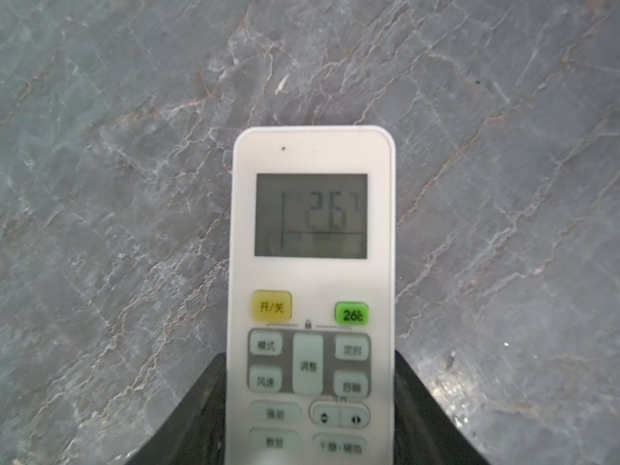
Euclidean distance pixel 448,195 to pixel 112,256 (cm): 13.8
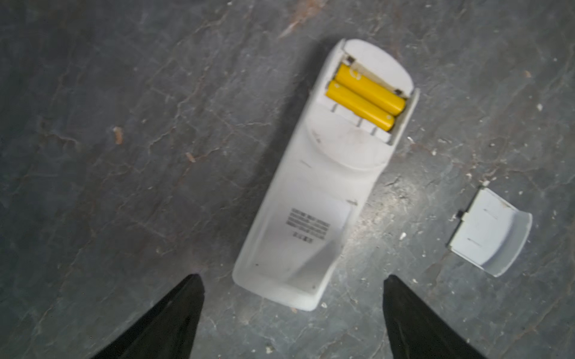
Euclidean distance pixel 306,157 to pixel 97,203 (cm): 12.1
